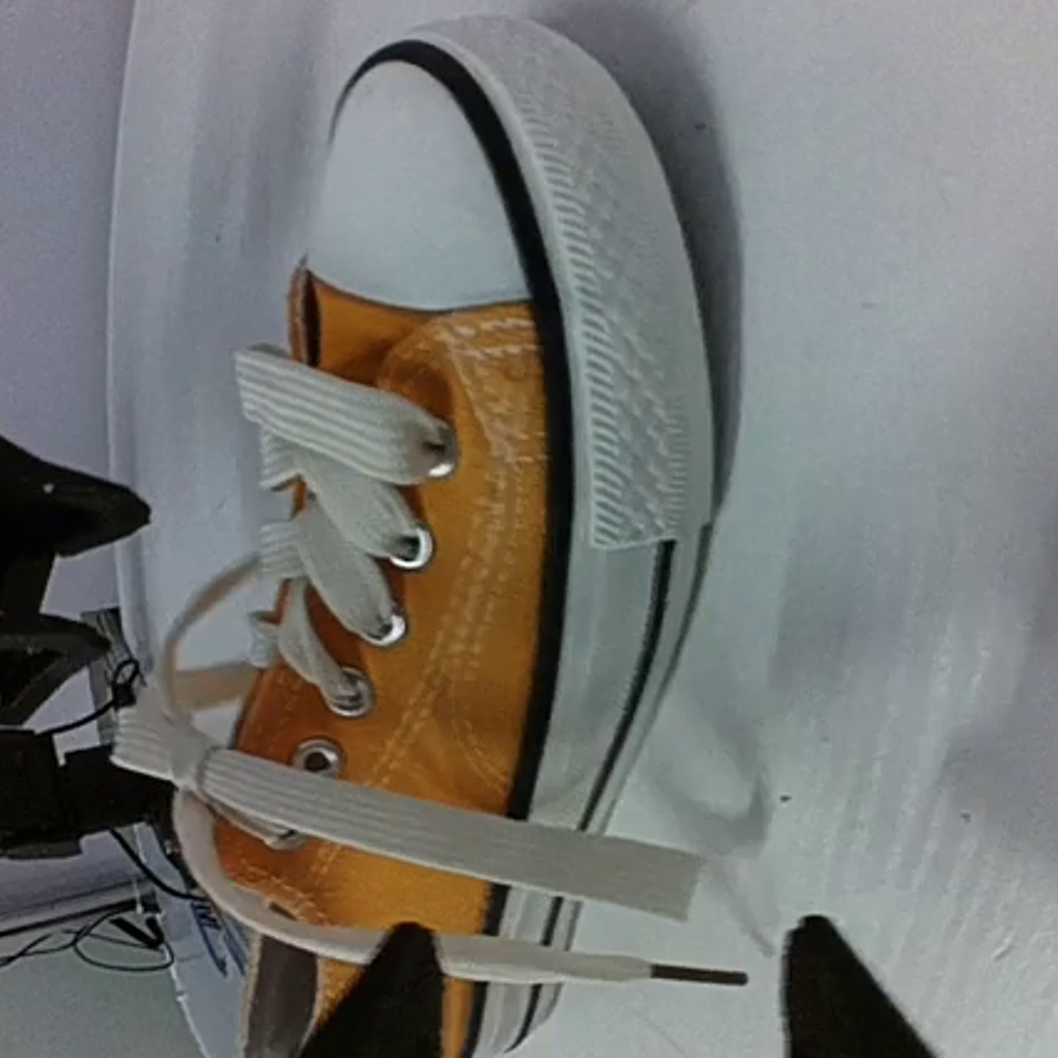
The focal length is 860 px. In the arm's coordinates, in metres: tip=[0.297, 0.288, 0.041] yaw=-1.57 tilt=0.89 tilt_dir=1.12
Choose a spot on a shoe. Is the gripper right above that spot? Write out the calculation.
Shoe: pixel (480, 415)
Spot straight below the gripper: (849, 828)
Error right in the picture: about -0.039 m
Error up in the picture: about 0.063 m
Picture right, in the arm's axes = (cos(yaw), sin(yaw)) = (cos(-1.57), sin(-1.57)) = (0.001, -1.000)
Picture up, in the arm's axes = (-sin(yaw), cos(yaw)) = (1.000, 0.001)
Move = error right * picture right + error up * picture up = -0.039 * (0.001, -1.000) + 0.063 * (1.000, 0.001) = (0.063, 0.039) m
Goal = tip + move = (0.297, 0.288) + (0.063, 0.039) = (0.360, 0.327) m
Distance to move = sqrt(0.063^2 + 0.039^2) = 0.074 m
Lined up (within 0.02 m)? 0.074 >= 0.02, so no
